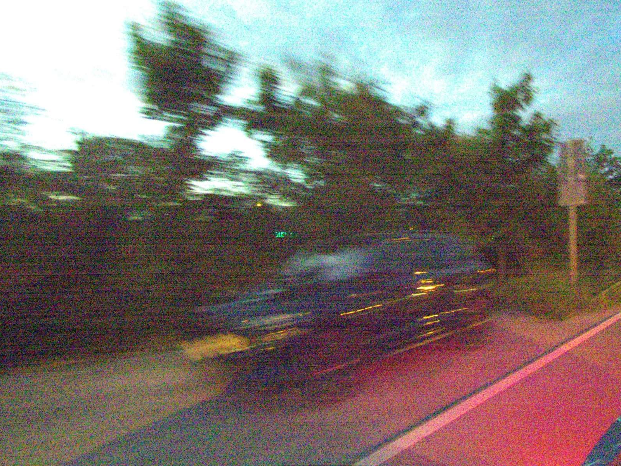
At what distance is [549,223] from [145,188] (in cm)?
1509

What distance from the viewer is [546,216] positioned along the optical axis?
15.3 m

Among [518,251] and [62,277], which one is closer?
[62,277]

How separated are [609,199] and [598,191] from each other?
631mm

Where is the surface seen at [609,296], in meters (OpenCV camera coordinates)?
(6.68, 1.36, 8.48)

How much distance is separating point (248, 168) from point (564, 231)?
12.8m

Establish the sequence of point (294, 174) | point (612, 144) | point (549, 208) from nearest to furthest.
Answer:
point (294, 174) < point (549, 208) < point (612, 144)

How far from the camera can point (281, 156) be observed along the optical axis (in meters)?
7.72

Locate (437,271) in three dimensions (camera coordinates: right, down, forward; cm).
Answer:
(160, 46, 479)

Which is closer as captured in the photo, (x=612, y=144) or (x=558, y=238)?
(x=558, y=238)

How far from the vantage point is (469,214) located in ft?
42.9

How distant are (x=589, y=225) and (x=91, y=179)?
19.1 meters

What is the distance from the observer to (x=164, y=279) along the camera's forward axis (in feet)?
24.0

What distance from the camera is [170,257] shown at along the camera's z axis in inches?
279

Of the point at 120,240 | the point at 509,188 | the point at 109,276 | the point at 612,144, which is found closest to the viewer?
the point at 109,276

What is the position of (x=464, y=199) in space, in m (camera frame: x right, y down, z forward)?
(4.91, -1.04, 12.18)

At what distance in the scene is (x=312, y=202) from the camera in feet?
29.7

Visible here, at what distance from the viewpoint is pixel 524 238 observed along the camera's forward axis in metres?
13.7

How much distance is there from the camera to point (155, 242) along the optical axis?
7392 mm

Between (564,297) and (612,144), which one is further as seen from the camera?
(612,144)

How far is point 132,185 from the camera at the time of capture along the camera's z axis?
7.41 meters

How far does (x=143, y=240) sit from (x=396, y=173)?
626 cm

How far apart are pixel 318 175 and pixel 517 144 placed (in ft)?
27.6
